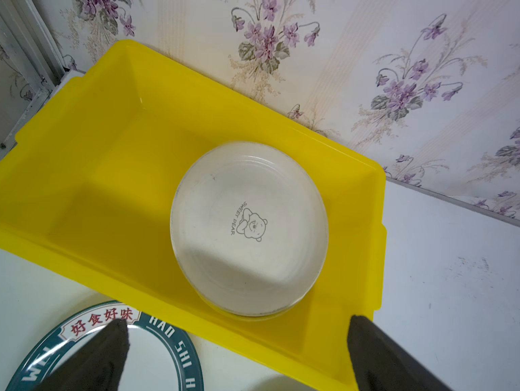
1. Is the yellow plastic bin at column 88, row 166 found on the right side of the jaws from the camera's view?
No
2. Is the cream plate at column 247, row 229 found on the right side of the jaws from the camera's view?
Yes
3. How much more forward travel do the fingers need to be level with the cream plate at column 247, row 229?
It's 19.1cm.
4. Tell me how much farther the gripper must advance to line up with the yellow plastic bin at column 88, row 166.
Close to 22.0cm.
